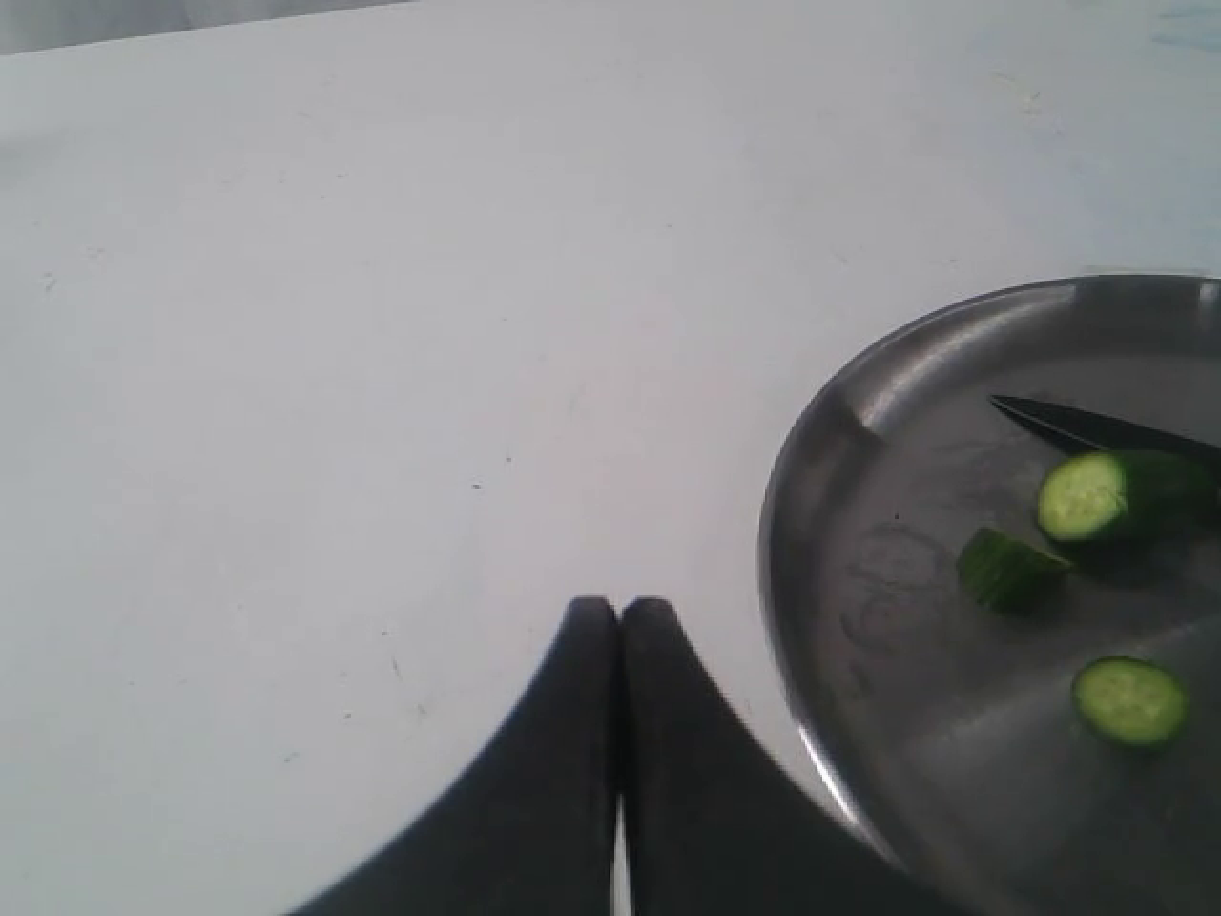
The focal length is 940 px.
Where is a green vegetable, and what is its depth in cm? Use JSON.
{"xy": [1006, 573], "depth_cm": 24.9}
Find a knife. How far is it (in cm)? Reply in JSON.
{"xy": [1071, 428], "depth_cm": 29.3}
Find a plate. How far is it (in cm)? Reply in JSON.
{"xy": [956, 754], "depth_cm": 22.6}
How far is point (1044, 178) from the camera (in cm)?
39.6
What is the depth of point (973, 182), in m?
0.400
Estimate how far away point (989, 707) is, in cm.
23.3
